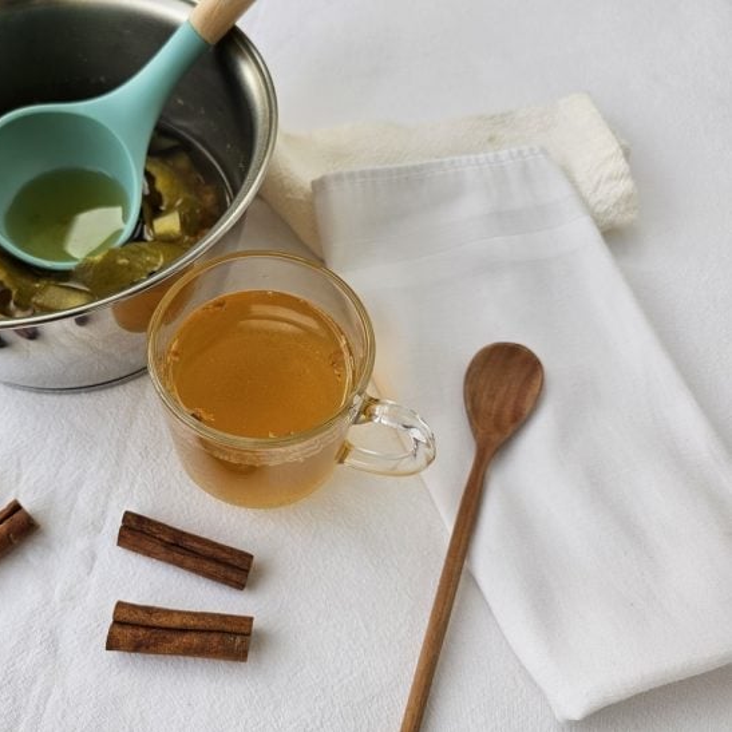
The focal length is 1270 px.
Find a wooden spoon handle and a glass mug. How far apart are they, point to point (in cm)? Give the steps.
Wooden spoon handle: pixel (446, 593), depth ~ 52.7 cm
Glass mug: pixel (262, 375), depth ~ 52.6 cm
Gap across the image ~ 11.8 cm
Depth gap = 52.7 - 52.6 = 0.1 cm
Straight-line distance = sqrt(gap across the image**2 + depth gap**2) = sqrt(11.8**2 + 0.1**2) = 11.8 cm
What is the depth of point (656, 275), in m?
0.605
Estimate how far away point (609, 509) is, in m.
0.538
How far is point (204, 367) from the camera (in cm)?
53.0
